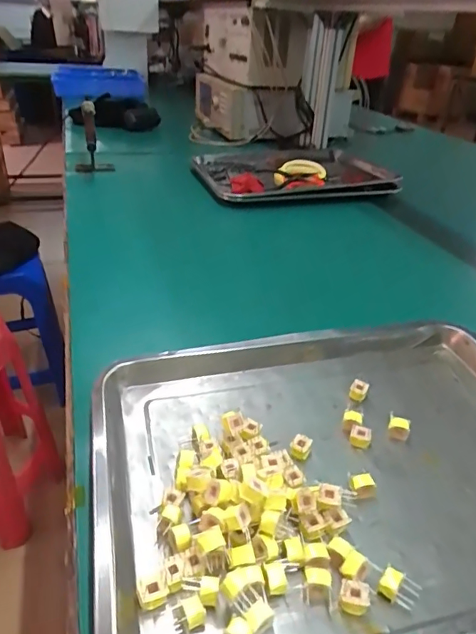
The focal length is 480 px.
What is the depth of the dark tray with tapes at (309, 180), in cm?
101.7
